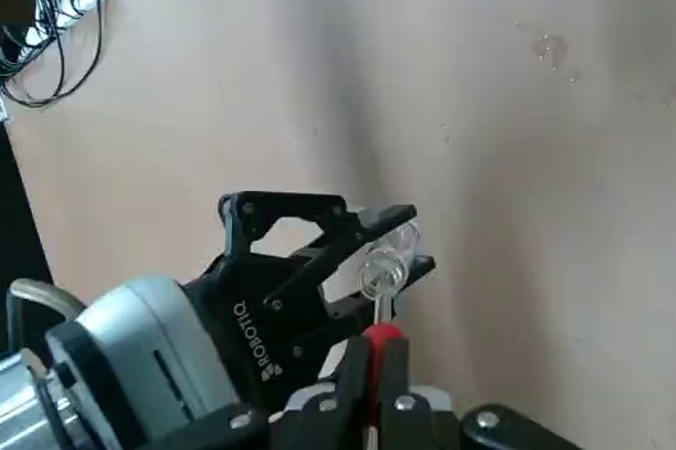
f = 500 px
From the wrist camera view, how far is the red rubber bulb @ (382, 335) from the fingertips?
1.3 centimeters

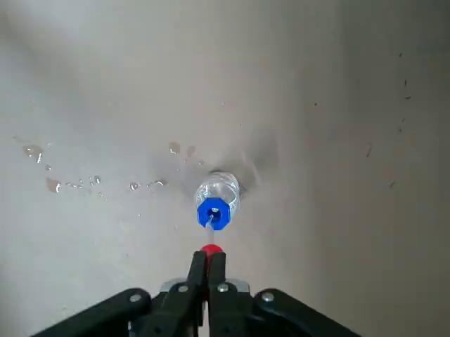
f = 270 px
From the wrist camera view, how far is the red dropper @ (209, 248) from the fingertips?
1.1 centimeters

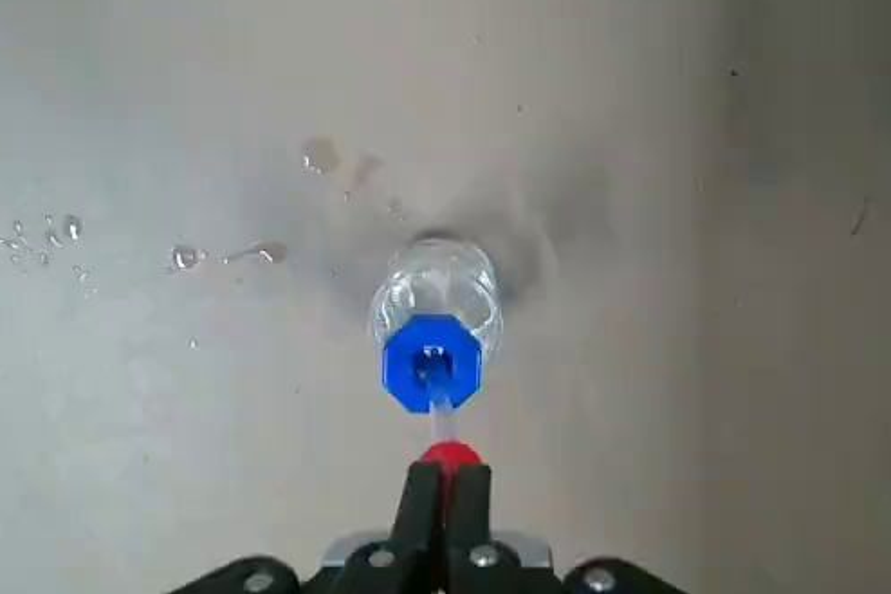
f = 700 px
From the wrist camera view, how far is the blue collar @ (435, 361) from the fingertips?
9.4 centimeters

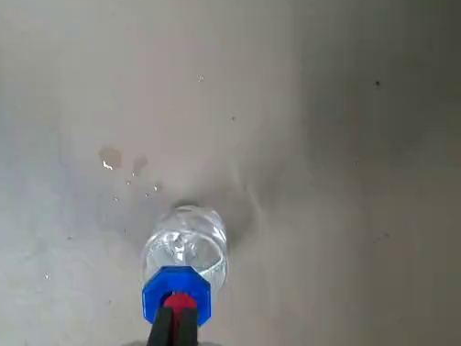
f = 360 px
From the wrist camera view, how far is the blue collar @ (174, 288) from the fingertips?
2.1 centimeters

